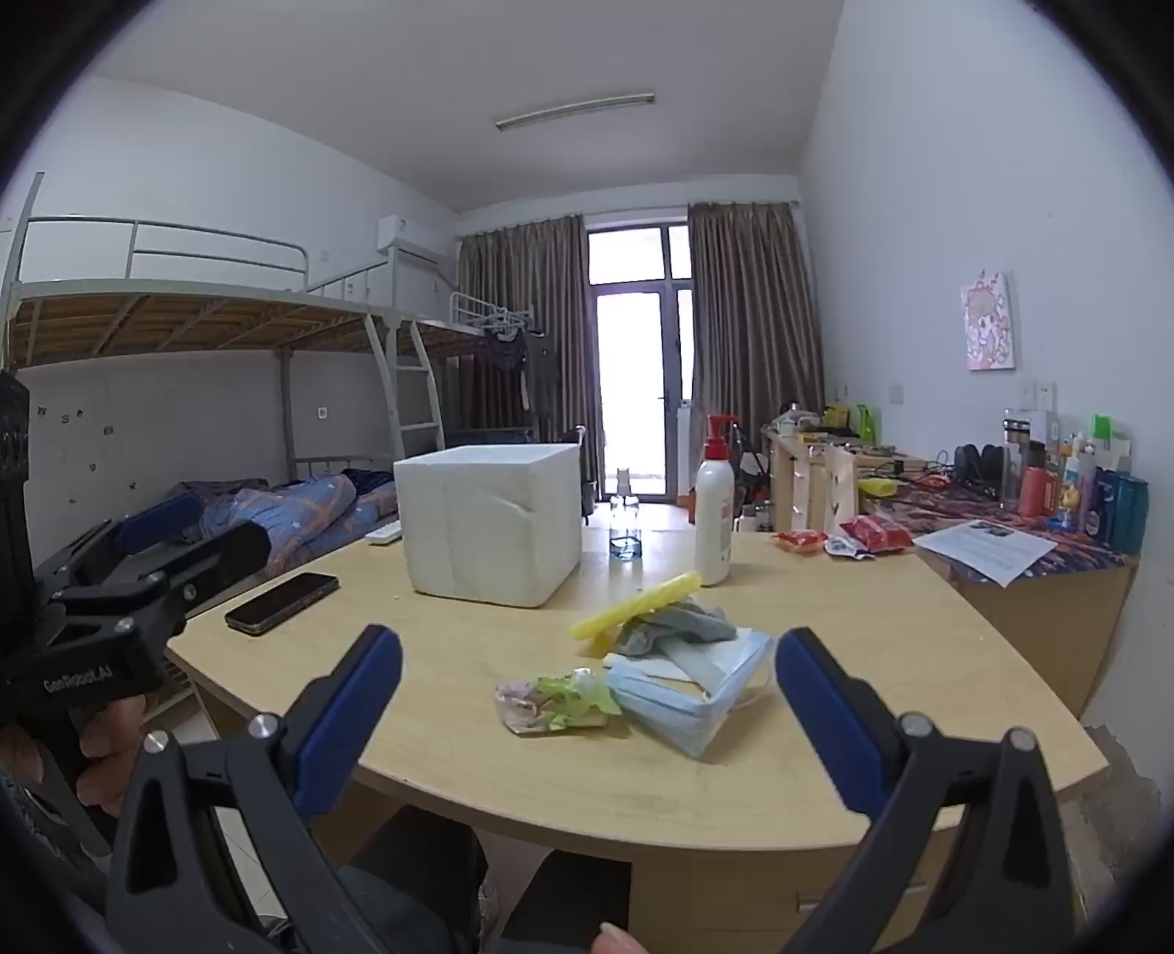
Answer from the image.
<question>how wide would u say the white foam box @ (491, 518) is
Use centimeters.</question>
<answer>22.4 centimeters.</answer>
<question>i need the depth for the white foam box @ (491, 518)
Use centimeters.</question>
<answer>45.7 centimeters.</answer>
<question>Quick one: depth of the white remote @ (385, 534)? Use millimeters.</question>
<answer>708 millimeters.</answer>
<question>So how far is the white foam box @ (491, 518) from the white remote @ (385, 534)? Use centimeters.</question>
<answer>35.2 centimeters.</answer>
